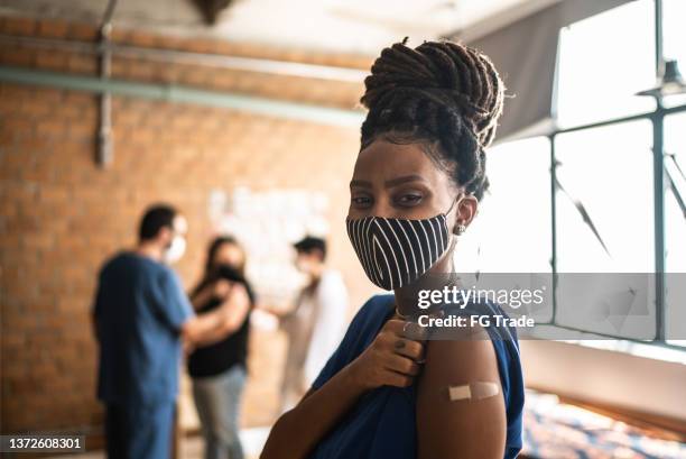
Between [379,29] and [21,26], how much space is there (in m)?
2.74

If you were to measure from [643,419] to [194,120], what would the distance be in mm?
4131

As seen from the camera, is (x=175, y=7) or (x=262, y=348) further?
(x=262, y=348)

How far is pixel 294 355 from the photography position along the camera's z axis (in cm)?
387

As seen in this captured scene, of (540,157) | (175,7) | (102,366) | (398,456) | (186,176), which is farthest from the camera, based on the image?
(186,176)

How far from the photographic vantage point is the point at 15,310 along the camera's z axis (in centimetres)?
424

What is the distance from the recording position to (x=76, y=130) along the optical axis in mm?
4414

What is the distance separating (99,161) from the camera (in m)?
4.48

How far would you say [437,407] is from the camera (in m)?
0.76

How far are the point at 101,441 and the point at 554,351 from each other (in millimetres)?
4064

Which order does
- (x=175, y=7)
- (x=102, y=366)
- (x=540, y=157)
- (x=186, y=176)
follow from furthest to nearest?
(x=186, y=176) > (x=175, y=7) > (x=102, y=366) > (x=540, y=157)

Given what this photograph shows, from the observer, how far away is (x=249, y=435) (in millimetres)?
4980

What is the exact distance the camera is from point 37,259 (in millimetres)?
4312

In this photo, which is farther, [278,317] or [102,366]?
[278,317]

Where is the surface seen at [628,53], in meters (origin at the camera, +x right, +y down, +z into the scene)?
(0.45, -0.28, 1.05)

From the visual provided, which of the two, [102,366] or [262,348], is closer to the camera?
[102,366]

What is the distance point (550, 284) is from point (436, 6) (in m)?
0.76

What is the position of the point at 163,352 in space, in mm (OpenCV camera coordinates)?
(-842, 577, 3104)

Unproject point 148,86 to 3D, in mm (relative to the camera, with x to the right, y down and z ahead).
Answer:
(-1309, -958, 4465)

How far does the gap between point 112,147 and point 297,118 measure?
1346mm

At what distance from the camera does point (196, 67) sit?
15.7 ft

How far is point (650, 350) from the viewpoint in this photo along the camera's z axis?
1.07 meters

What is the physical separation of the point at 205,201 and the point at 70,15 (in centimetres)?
151
